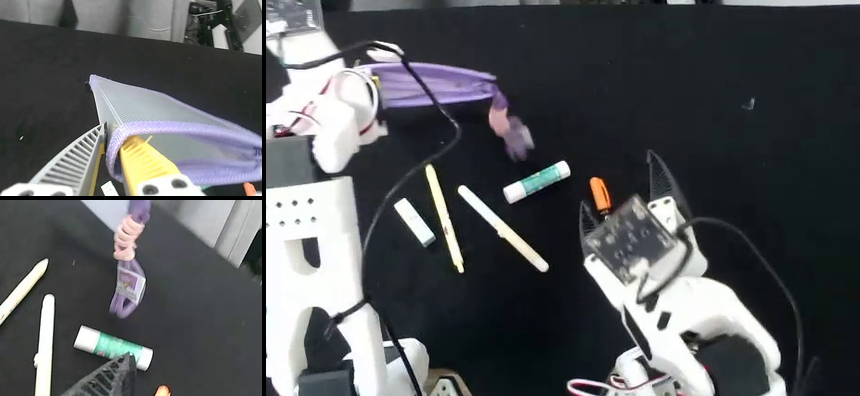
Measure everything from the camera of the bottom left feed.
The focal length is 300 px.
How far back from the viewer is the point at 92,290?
36.4 centimetres

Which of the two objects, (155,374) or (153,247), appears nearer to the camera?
(155,374)

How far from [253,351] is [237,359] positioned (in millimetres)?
31

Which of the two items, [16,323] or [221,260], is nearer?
[16,323]

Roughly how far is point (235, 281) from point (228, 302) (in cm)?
5.1

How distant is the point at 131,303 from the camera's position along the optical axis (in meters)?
0.32

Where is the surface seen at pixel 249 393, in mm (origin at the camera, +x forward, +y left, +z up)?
(337, -139, -113)

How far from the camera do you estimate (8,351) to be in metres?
0.29

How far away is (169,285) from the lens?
0.41 m

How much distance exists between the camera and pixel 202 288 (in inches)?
16.65

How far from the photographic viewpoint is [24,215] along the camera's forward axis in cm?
40.5

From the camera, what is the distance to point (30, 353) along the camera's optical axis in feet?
0.98

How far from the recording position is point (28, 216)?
406mm

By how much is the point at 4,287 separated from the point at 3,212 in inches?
4.57

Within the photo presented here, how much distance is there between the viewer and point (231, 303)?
0.42 m

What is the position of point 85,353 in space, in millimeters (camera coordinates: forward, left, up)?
(313, 46, -57)

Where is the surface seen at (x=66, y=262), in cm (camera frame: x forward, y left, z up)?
(37.9, 7.7, 4.2)

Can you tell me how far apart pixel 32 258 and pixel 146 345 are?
6.58 inches

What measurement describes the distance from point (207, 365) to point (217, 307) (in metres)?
0.10

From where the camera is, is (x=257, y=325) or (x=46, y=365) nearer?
(x=46, y=365)

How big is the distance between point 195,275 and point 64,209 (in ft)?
0.67
